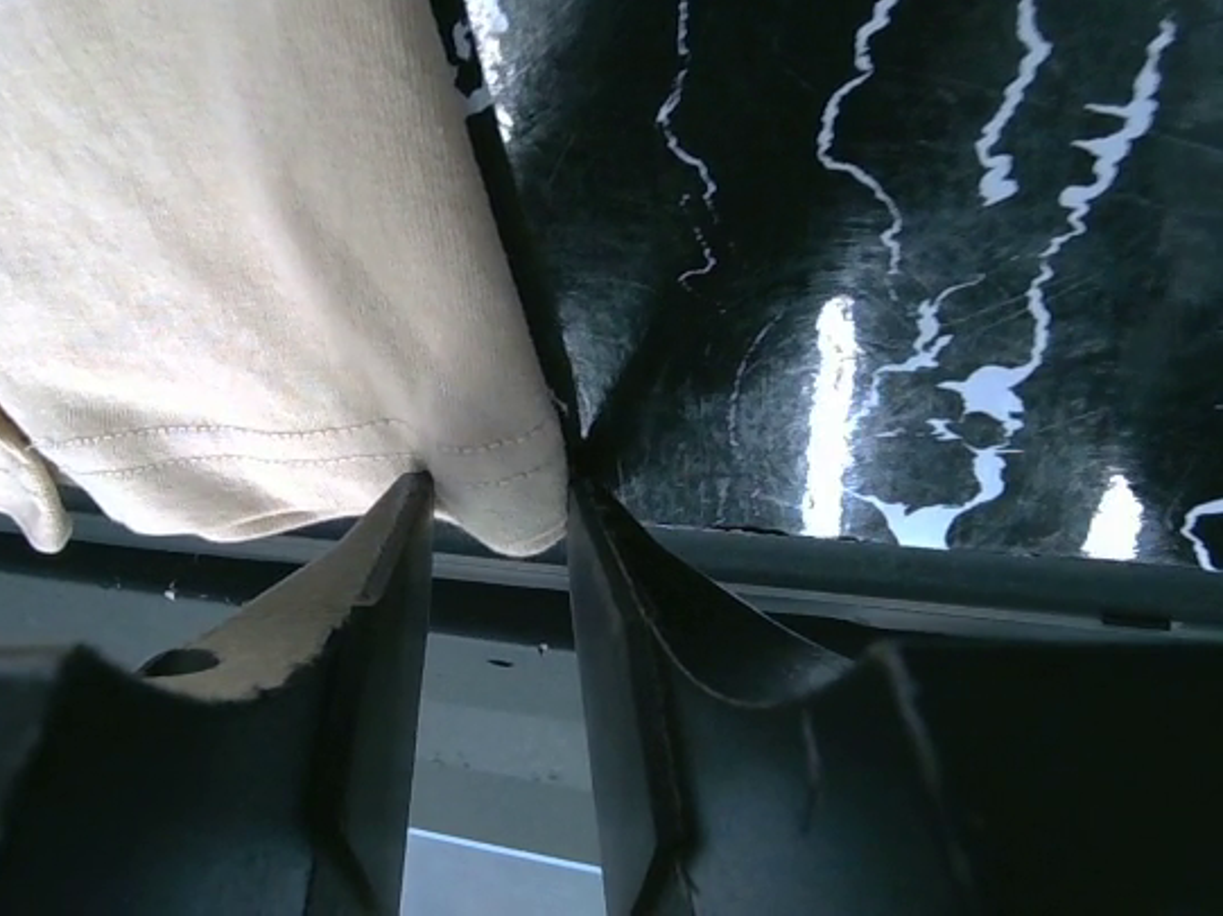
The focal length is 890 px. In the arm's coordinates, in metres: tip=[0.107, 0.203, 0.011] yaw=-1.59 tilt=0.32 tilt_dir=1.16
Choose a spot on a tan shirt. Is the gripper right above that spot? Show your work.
Tan shirt: pixel (116, 170)
Where the gripper would land: (498, 498)
Offset right in the image ≈ -0.053 m
Offset up in the image ≈ 0.056 m
Image right, in the arm's axes = (cos(yaw), sin(yaw)) = (cos(-1.59), sin(-1.59)) = (-0.019, -1.000)
Image up, in the arm's axes = (-sin(yaw), cos(yaw)) = (1.000, -0.019)
Move = offset right × image right + offset up × image up = -0.053 × (-0.019, -1.000) + 0.056 × (1.000, -0.019) = (0.057, 0.052) m
Target = tip + move = (0.107, 0.203) + (0.057, 0.052) = (0.164, 0.255) m
Length of the move = √(0.057² + 0.052²) = 0.077 m
Lined up (within 0.02 m)? 0.077 ≥ 0.02, so no
